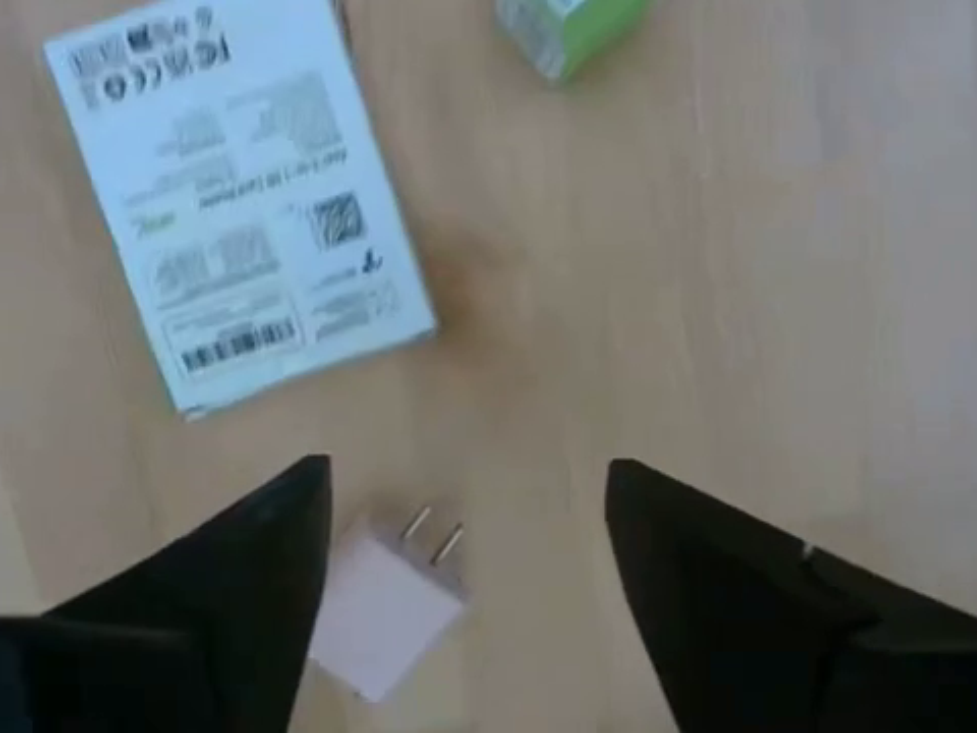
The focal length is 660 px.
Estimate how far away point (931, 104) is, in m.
0.203
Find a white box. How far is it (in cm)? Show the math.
Pixel: (210, 94)
Edge pixels: (113, 231), (371, 139)
Apparent size = √((371 - 113)² + (231 - 139)²) = 274 px
Physical size ≈ 8.0 cm
Depth = focal length · physical size / apparent size = 660 · 8.0 / 274 = 19.3 cm
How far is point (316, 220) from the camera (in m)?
0.192
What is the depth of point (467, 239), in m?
0.208
